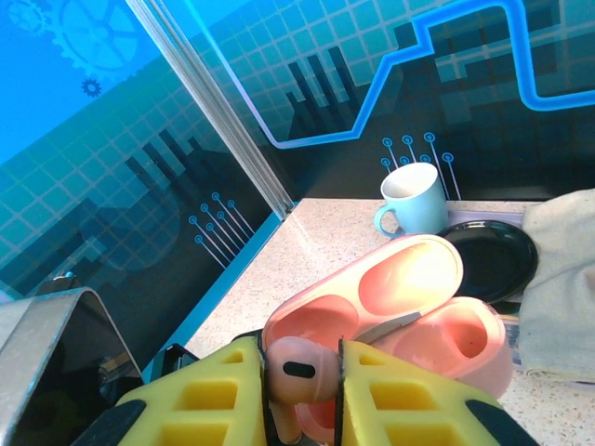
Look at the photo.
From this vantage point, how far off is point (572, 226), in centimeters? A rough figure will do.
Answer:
43
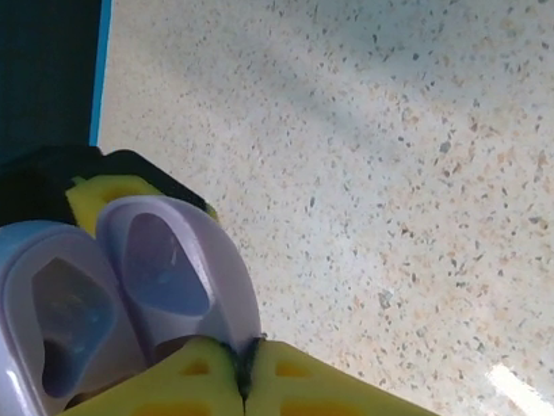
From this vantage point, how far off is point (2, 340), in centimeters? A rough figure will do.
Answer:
8
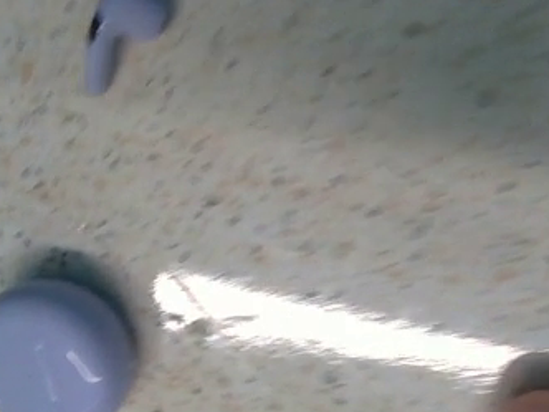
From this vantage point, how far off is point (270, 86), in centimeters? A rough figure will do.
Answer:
17
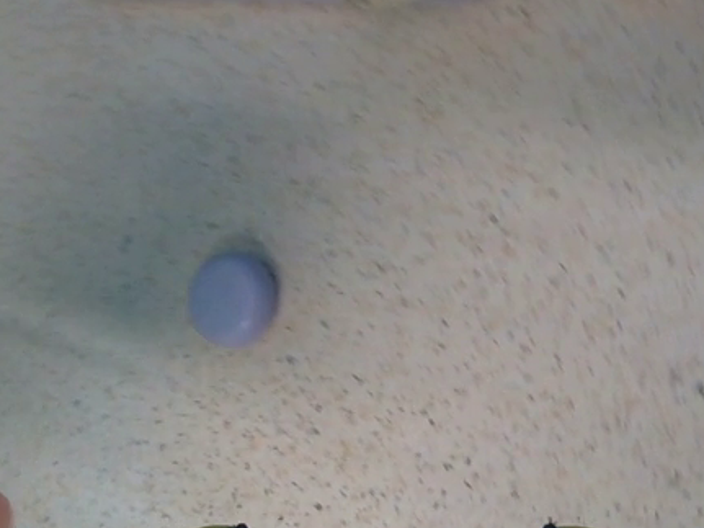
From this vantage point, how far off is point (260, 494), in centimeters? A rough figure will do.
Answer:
32
